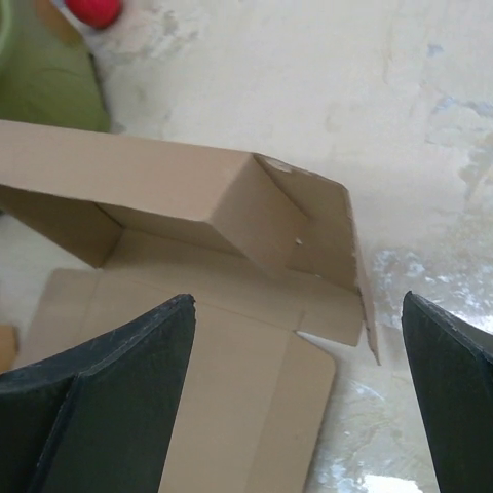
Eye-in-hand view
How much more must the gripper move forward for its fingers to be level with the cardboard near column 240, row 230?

about 7.7 centimeters

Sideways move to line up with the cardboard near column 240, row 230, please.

3.3 centimeters to the left

